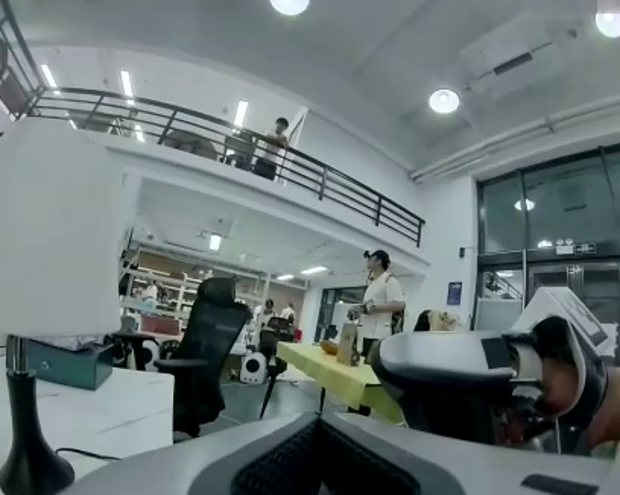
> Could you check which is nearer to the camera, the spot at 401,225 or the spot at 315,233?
the spot at 315,233
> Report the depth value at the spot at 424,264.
roughly 463cm
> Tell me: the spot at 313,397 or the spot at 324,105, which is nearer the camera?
the spot at 313,397
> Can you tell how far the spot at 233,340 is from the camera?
roughly 108cm
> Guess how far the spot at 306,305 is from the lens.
roughly 653cm
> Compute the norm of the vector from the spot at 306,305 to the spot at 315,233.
roughly 334cm
